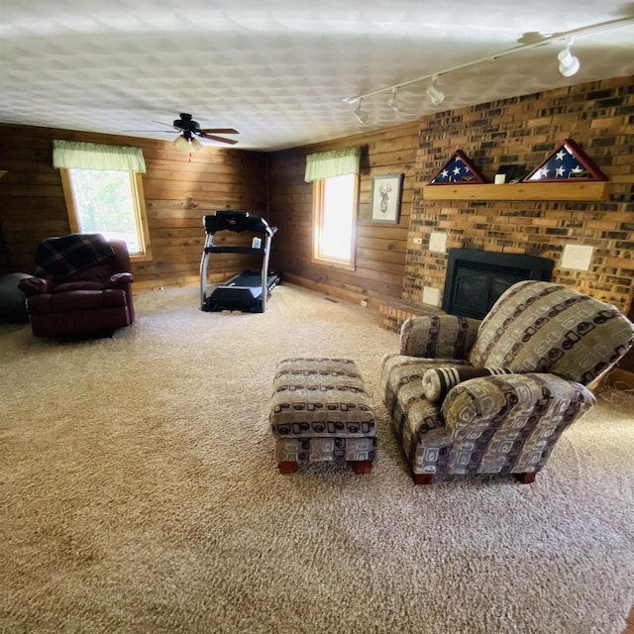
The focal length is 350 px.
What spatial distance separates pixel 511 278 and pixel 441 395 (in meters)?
2.05

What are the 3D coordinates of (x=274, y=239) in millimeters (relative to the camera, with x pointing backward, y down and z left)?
(-6418, -1438, 779)

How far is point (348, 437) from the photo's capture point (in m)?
1.71

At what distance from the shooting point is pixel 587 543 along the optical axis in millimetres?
1499

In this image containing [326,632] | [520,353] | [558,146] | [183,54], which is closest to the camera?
[326,632]

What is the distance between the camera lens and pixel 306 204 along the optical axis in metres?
5.55

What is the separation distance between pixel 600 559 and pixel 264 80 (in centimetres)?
346

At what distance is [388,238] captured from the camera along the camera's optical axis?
14.4 ft

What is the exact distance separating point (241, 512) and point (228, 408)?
0.87 meters

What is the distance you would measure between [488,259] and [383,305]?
1165mm

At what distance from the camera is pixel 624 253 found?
8.25 feet

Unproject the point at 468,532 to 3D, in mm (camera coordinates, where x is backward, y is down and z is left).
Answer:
(-1530, 950, -666)

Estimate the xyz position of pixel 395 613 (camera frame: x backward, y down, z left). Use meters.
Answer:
(-1.21, 1.04, -0.27)

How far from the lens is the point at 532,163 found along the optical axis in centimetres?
292

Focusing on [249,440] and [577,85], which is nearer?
[249,440]

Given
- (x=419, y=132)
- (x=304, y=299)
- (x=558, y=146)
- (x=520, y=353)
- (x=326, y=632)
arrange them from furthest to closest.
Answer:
(x=304, y=299) → (x=419, y=132) → (x=558, y=146) → (x=520, y=353) → (x=326, y=632)

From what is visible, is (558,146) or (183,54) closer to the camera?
(183,54)

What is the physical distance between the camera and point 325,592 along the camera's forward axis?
4.18ft

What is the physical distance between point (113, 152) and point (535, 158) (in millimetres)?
4985

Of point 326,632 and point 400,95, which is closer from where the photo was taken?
point 326,632

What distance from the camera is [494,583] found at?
132cm

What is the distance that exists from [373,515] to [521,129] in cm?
318

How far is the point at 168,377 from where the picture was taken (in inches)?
109
